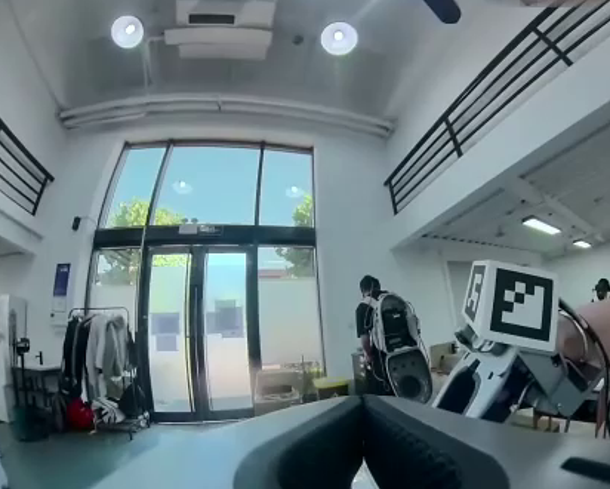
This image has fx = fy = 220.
Estimate depth: point [205, 307]. Use m.
Answer: The camera is separated from point [205, 307] by 3.55 meters.
How much more distant from the viewpoint is point [356, 231] than point [270, 387] in m?
Answer: The distance from the camera to point [356, 231] exceeds that to point [270, 387] by 1.50 meters.
How far is point [558, 254] from me, looking through this camera in m?
Answer: Point [558, 254] appears at a camera distance of 4.09 meters.
Estimate, in the real 3D scene, the distance from point [319, 178] to point [270, 387]. Use m.
Answer: The estimated distance from point [270, 387] to point [319, 178] is 3.74 meters.
dist point [480, 180] to point [356, 231] in m?
Answer: Point [480, 180] and point [356, 231] sit about 2.35 meters from each other.
